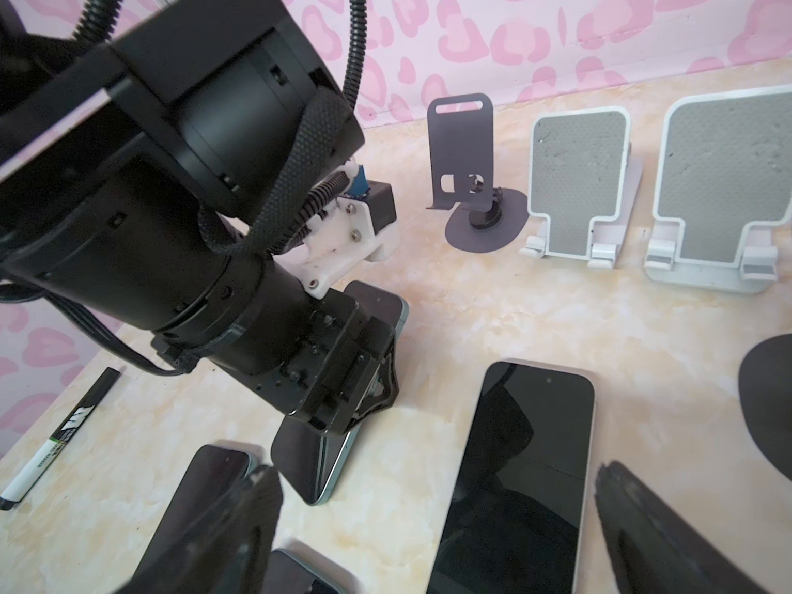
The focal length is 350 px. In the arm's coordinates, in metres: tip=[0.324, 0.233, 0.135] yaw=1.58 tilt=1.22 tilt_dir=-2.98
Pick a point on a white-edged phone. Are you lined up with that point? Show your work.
White-edged phone: at (525, 457)
Going straight down, the gripper lands at: (525, 548)
Offset right in the picture ≈ 0.007 m
Offset up in the picture ≈ 0.041 m
Picture right, in the arm's axes = (cos(yaw), sin(yaw)) = (cos(1.58), sin(1.58)) = (-0.009, 1.000)
Picture up, in the arm's axes = (-sin(yaw), cos(yaw)) = (-1.000, -0.009)
Move = offset right * picture right + offset up * picture up = 0.007 * (-0.009, 1.000) + 0.041 * (-1.000, -0.009) = (-0.041, 0.007) m
Target = tip + move = (0.324, 0.233) + (-0.041, 0.007) = (0.283, 0.240) m
Distance to move = sqrt((-0.041)^2 + 0.007^2) = 0.042 m
Lined up (within 0.02 m)? 0.042 >= 0.02, so no
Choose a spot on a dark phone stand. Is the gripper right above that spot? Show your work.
Dark phone stand: at (462, 156)
Going straight down, the gripper lands at: (525, 548)
Offset right in the picture ≈ 0.002 m
Offset up in the picture ≈ 0.239 m
Picture right, in the arm's axes = (cos(yaw), sin(yaw)) = (cos(1.58), sin(1.58)) = (-0.009, 1.000)
Picture up, in the arm's axes = (-sin(yaw), cos(yaw)) = (-1.000, -0.009)
Move = offset right * picture right + offset up * picture up = 0.002 * (-0.009, 1.000) + 0.239 * (-1.000, -0.009) = (-0.239, 0.000) m
Target = tip + move = (0.324, 0.233) + (-0.239, 0.000) = (0.085, 0.233) m
Distance to move = sqrt((-0.239)^2 + 0.000^2) = 0.239 m
Lined up (within 0.02 m)? 0.239 >= 0.02, so no
